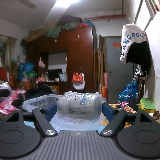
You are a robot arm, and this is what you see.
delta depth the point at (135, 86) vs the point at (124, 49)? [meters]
~0.42 m

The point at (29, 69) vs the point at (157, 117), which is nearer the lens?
The point at (157, 117)

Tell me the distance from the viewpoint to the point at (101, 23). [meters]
~2.79 m

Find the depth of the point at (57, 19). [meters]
~3.06 m

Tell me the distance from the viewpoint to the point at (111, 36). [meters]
~2.67 m

